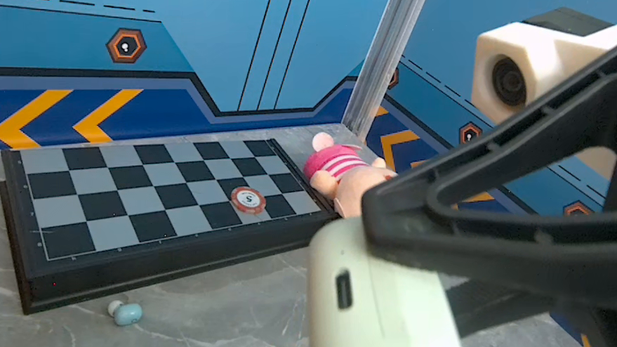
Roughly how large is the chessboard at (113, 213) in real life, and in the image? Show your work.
Actual size ≈ 31.0 cm
Edge pixels: (8, 233), (302, 178)
Size in pixels = √((302 − 8)² + (233 − 178)²) = 299 px
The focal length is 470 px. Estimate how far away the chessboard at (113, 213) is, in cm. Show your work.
Distance from the camera = focal length × actual size / size in pixels = 470 × 31.0 / 299 = 48.7 cm
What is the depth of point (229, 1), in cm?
63.6
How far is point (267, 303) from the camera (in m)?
0.47
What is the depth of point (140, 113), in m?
0.63
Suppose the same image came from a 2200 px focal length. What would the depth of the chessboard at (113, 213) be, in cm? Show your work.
Distance from the camera = focal length × actual size / size in pixels = 2200 × 31.0 / 299 = 228.1 cm
